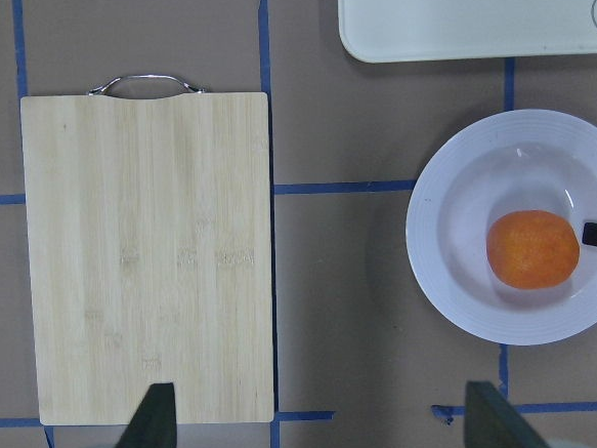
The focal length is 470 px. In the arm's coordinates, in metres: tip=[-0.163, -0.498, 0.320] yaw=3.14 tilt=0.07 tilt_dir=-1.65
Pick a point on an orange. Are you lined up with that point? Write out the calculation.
Orange: at (532, 245)
Spot straight below the gripper: (292, 266)
Offset right in the picture: about 0.208 m
Offset up in the picture: about 0.022 m
Picture right, in the arm's axes = (cos(yaw), sin(yaw)) = (cos(3.14), sin(3.14)) = (-1.000, 0.002)
Picture up, in the arm's axes = (-sin(yaw), cos(yaw)) = (-0.002, -1.000)
Move = offset right * picture right + offset up * picture up = 0.208 * (-1.000, 0.002) + 0.022 * (-0.002, -1.000) = (-0.208, -0.022) m
Target = tip + move = (-0.163, -0.498) + (-0.208, -0.022) = (-0.371, -0.520) m
Length of the move = sqrt((-0.208)^2 + (-0.022)^2) = 0.209 m
Lined up (within 0.02 m)? 0.209 >= 0.02, so no
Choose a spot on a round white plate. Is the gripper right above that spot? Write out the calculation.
Round white plate: at (520, 160)
Spot straight below the gripper: (292, 266)
Offset right in the picture: about 0.220 m
Offset up in the picture: about 0.100 m
Picture right, in the arm's axes = (cos(yaw), sin(yaw)) = (cos(3.14), sin(3.14)) = (-1.000, 0.002)
Picture up, in the arm's axes = (-sin(yaw), cos(yaw)) = (-0.002, -1.000)
Move = offset right * picture right + offset up * picture up = 0.220 * (-1.000, 0.002) + 0.100 * (-0.002, -1.000) = (-0.220, -0.100) m
Target = tip + move = (-0.163, -0.498) + (-0.220, -0.100) = (-0.383, -0.598) m
Length of the move = sqrt((-0.220)^2 + (-0.100)^2) = 0.242 m
Lined up (within 0.02 m)? 0.242 >= 0.02, so no
